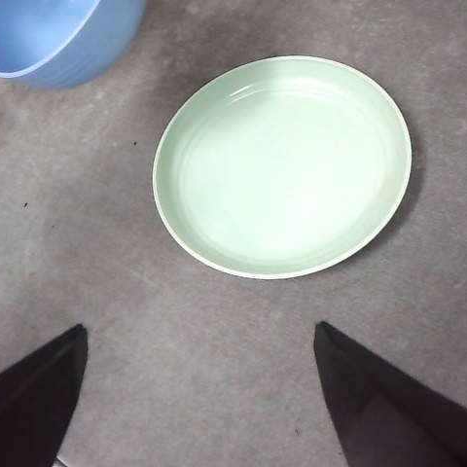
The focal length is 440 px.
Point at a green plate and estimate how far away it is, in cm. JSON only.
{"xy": [282, 164], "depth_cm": 36.8}
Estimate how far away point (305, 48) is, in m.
0.415
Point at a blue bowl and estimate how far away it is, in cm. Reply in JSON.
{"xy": [35, 43], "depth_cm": 36.0}
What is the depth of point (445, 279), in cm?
30.3
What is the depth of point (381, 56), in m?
0.389
